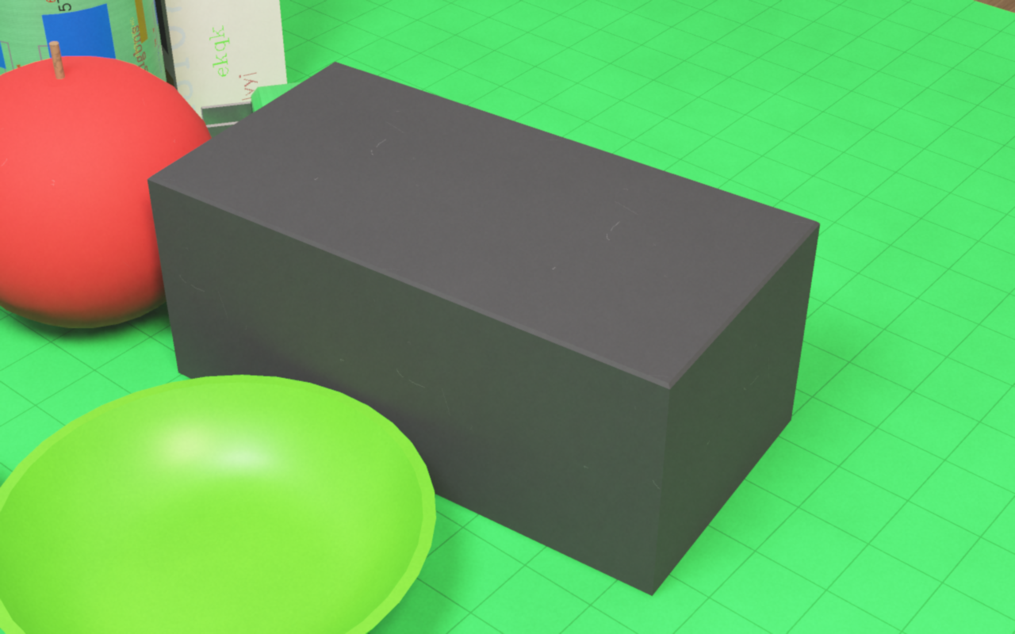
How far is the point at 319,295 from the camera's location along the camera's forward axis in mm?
380

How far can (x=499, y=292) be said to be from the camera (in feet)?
1.165

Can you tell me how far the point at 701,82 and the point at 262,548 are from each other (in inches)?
10.87

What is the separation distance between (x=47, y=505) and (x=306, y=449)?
0.064 metres

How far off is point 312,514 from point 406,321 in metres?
0.057

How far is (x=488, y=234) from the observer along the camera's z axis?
37.4 centimetres

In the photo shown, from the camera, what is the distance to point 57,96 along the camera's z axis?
1.357ft

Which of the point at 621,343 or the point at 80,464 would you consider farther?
the point at 80,464

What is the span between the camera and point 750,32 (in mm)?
605

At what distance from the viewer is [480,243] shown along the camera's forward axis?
37.1 cm

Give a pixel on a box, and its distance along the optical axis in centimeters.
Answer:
(496, 307), 35.1 centimeters

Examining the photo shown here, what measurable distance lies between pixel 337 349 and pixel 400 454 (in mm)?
32

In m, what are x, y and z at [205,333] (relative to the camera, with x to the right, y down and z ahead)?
(-0.081, 0.004, 0.416)

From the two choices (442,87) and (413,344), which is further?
(442,87)

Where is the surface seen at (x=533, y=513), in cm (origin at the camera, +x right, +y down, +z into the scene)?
(0.6, 4.8, 37.6)

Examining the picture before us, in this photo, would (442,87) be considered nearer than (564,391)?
No

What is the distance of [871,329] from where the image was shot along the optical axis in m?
0.452

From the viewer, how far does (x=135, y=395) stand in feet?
1.285
